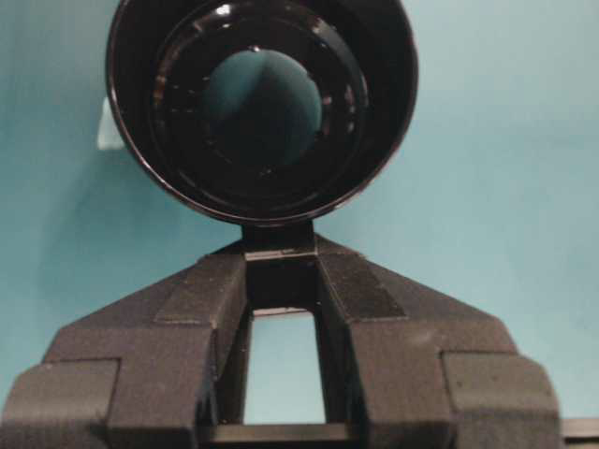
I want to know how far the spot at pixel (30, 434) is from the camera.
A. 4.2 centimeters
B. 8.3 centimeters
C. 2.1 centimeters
B.
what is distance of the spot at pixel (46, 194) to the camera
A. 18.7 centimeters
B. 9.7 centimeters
A.
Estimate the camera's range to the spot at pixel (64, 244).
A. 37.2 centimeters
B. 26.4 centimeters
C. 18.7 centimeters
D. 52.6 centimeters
C.
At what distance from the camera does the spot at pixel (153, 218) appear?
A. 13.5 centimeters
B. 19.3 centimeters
B.
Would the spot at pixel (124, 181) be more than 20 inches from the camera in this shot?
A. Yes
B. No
B.
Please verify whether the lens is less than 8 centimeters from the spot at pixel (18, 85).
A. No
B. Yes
A.
